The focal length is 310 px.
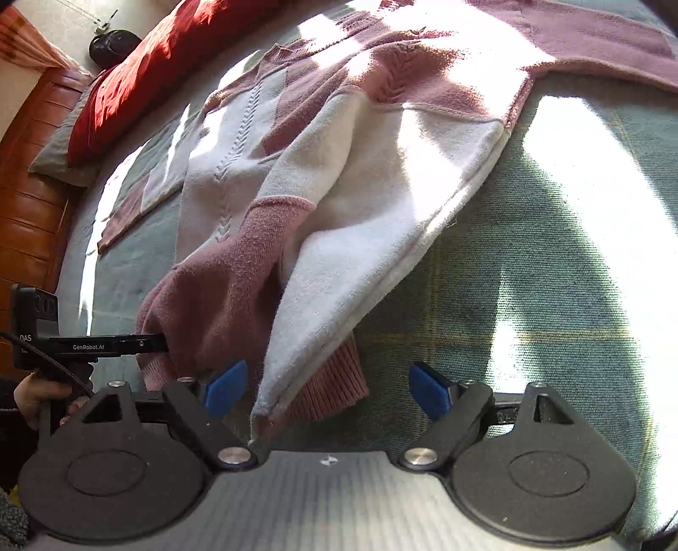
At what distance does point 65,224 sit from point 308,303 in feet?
4.802

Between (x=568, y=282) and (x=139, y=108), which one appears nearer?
(x=568, y=282)

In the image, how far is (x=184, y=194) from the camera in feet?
1.098

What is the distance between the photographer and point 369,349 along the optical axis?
0.206 m

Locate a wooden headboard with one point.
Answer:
[21,171]

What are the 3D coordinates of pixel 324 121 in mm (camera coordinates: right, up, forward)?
(-3, 125, 209)

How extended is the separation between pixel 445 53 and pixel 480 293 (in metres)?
0.213

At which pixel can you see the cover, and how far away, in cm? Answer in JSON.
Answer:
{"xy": [551, 178], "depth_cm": 16.3}

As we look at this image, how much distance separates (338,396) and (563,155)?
8.82 inches

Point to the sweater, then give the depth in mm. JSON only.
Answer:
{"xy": [360, 178], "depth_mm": 227}

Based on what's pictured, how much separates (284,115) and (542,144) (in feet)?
0.845

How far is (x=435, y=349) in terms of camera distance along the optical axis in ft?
0.606

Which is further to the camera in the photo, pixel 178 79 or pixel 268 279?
pixel 178 79

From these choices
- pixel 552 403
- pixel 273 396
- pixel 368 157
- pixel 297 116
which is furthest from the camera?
pixel 297 116

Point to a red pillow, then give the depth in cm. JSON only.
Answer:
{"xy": [140, 72], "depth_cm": 59.6}

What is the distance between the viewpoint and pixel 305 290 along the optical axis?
0.515ft

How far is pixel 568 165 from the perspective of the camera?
157 mm

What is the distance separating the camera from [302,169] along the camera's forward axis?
20.9 centimetres

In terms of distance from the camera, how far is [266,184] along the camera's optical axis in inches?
8.20

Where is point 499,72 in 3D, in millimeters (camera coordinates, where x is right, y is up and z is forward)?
(137, 177, 182)

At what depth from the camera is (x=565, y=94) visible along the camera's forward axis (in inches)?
6.30
